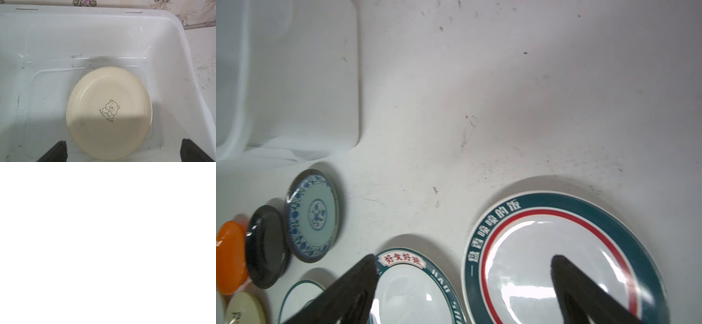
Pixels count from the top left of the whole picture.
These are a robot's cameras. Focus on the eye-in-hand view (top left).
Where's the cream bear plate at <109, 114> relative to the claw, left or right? left
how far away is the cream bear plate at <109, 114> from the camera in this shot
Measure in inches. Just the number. 10.5
